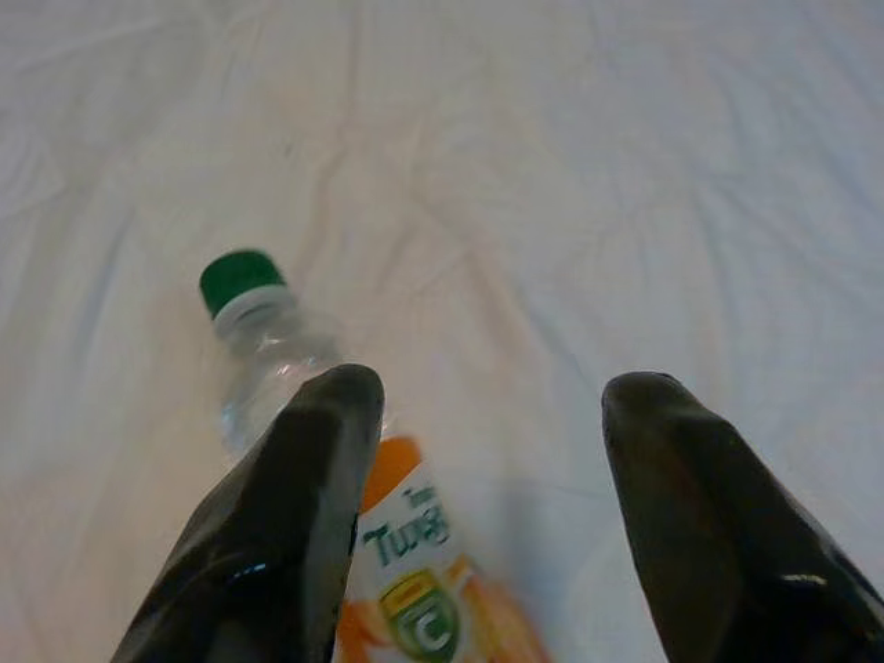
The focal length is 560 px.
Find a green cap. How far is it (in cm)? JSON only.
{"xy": [238, 272], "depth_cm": 21.2}
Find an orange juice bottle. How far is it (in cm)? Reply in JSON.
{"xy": [421, 604], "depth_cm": 16.0}
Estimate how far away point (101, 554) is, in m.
0.21
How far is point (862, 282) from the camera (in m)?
0.27
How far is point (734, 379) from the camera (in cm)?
24.6
